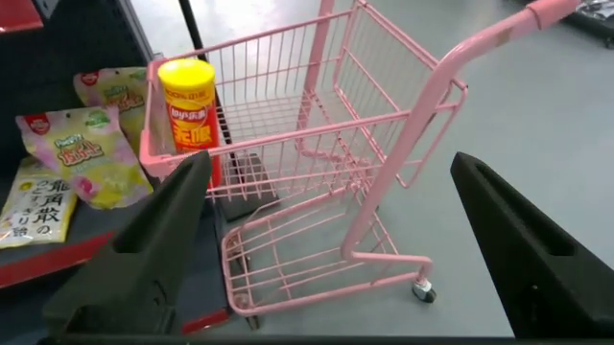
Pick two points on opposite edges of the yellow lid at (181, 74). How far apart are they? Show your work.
True span ≈ 6.7 cm
Edges: (158, 74), (214, 74)
Span in pixels = 214 - 158 = 56 px
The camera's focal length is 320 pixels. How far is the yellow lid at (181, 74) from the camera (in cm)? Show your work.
Distance = focal length * true span / span in pixels = 320 * 6.7 / 56 = 38.3 cm
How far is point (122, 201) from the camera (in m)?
0.633
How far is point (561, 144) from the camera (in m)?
1.514
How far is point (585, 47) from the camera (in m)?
2.055
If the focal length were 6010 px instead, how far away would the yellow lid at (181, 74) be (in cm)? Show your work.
Distance = focal length * true span / span in pixels = 6010 * 6.7 / 56 = 719.1 cm
